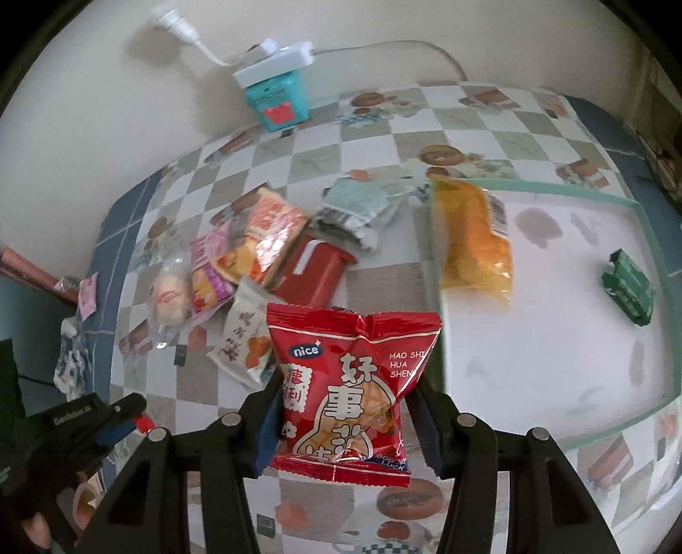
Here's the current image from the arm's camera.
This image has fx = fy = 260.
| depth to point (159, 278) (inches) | 9.3 |
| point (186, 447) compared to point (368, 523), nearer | point (186, 447) |
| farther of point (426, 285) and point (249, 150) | point (249, 150) |
